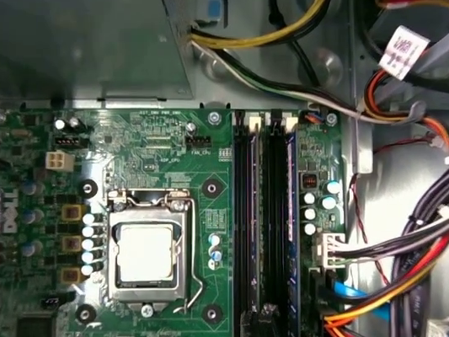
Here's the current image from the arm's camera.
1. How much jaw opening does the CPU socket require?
1.9 inches
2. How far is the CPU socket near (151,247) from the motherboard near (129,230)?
0.6 inches
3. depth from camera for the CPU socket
7.7 inches
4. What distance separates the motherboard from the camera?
7.7 inches
